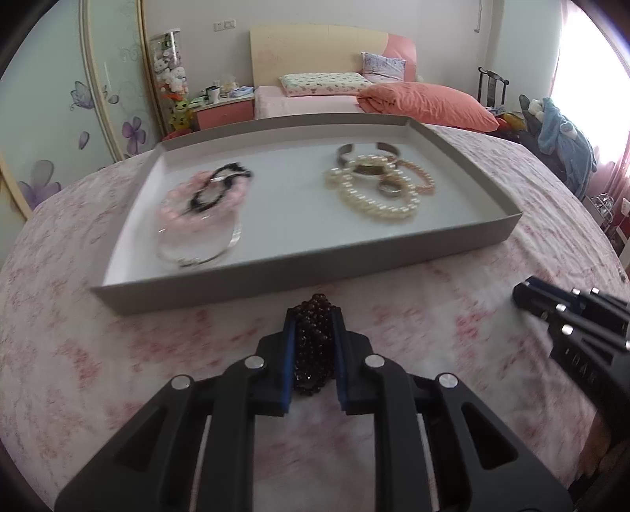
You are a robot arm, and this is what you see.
| how much farther the pink nightstand near (224, 112) is than the grey tray near (315, 271) (centimeters) | 133 |
| the orange pillow near (425, 104) observed depth (centimeters) | 87 |
| camera range to the point at (234, 379) (centimeters) | 7 |
| distance from the orange pillow near (425, 104) to the grey tray near (315, 271) (centimeters) | 115 |
| which nearer the point at (458, 163) or the point at (159, 294) | point at (159, 294) |
| the point at (422, 190) depth from viewpoint (centimeters) | 20 |
| camera-to-point at (135, 301) distance (centimeters) | 11 |
| camera-to-point at (442, 110) distance (centimeters) | 88 |
